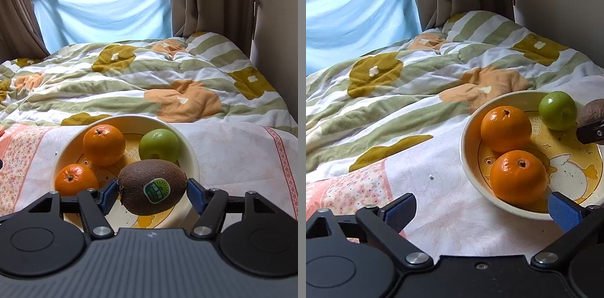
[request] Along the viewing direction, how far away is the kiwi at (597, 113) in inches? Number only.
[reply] 6.9
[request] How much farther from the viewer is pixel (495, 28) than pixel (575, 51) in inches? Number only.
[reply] 9.6
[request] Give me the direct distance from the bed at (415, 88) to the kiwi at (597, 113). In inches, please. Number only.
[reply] 25.1
